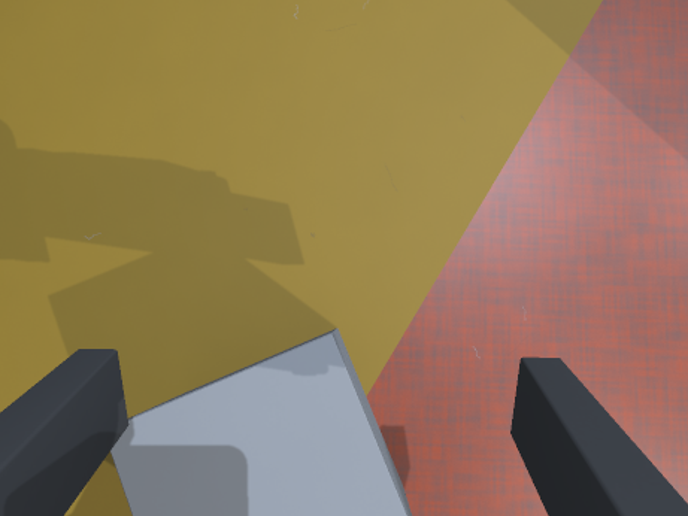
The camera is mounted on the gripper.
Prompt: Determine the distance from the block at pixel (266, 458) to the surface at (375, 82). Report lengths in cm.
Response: 14.6 cm.

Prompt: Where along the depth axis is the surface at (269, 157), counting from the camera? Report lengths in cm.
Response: 19.3 cm.

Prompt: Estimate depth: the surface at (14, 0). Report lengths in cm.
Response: 20.3 cm.

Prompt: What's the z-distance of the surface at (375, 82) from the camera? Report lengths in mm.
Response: 196 mm.

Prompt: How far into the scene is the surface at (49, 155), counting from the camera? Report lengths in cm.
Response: 19.4 cm.

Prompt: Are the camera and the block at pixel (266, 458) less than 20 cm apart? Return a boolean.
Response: True

